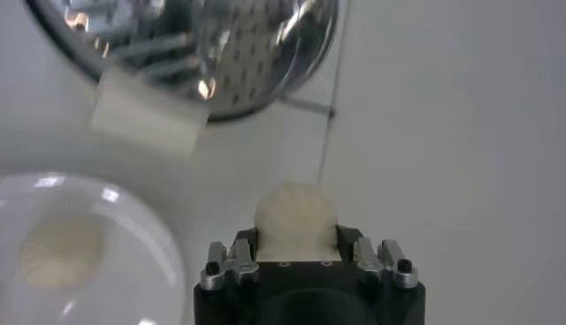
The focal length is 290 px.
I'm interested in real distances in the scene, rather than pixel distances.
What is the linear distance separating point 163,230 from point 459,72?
76.0 cm

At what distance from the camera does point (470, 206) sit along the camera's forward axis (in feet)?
2.341

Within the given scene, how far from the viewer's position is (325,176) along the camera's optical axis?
1.772 feet

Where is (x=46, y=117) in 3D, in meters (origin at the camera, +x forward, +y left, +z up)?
(0.358, 0.297, 0.062)

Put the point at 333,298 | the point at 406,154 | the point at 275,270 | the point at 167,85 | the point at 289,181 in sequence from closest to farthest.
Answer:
the point at 333,298 → the point at 275,270 → the point at 167,85 → the point at 289,181 → the point at 406,154

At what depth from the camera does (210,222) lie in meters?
0.450

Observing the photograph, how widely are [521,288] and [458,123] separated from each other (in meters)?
0.479

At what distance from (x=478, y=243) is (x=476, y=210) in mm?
80

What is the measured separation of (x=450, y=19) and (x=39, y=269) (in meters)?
0.954

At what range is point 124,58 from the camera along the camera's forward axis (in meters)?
0.279

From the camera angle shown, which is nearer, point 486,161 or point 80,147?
point 80,147

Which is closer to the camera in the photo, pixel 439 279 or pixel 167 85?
pixel 167 85

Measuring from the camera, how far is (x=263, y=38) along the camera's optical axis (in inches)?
13.81

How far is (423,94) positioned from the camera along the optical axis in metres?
0.656

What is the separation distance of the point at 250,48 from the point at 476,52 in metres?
0.720

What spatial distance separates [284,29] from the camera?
349 mm

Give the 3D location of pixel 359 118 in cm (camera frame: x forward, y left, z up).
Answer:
(58.2, -14.8, 9.8)

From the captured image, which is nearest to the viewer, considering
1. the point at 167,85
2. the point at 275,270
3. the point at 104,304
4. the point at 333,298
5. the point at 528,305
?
the point at 333,298

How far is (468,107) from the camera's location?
73.3 centimetres

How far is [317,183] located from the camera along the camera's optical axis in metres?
0.558

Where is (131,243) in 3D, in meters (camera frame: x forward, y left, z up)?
(0.380, 0.202, -0.099)

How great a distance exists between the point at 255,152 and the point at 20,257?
33.0 cm

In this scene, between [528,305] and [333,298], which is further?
[528,305]
